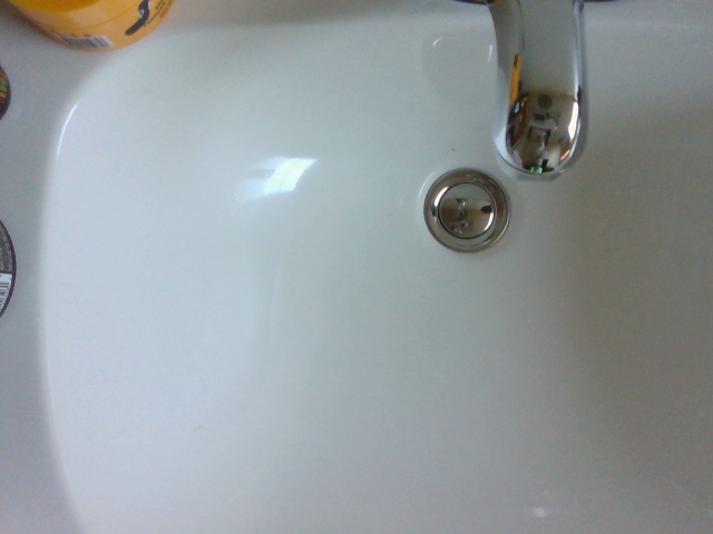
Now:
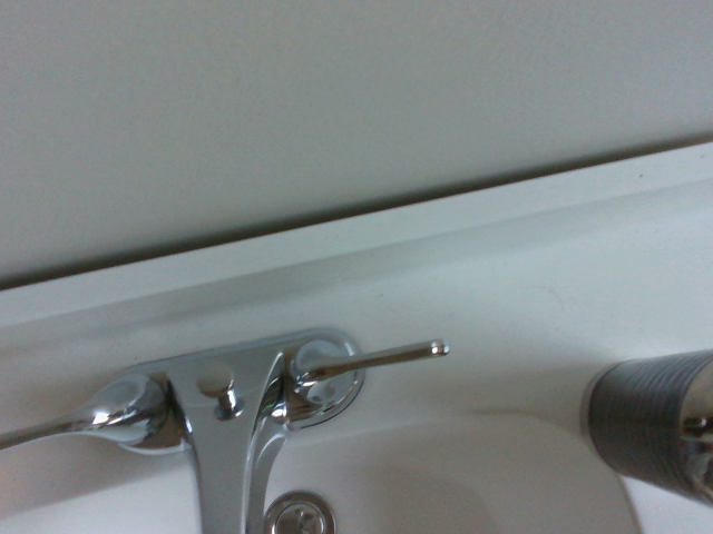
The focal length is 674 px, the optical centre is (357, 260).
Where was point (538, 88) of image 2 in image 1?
out of view
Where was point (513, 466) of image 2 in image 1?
out of view
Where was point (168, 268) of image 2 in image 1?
out of view
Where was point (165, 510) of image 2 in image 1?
[385, 58]
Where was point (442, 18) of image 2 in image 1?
out of view
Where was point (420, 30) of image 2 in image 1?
out of view
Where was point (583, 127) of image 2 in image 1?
out of view
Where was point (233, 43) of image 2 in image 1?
out of view
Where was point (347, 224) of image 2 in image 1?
out of view
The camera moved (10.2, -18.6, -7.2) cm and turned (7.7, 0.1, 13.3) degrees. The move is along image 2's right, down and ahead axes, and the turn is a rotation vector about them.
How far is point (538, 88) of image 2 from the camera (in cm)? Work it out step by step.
Same point in image 1: out of view, so can't triangulate
Depth ≈ 28.1 cm
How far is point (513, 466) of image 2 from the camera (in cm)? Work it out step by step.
Same point in image 1: out of view, so can't triangulate
Depth ≈ 37.7 cm
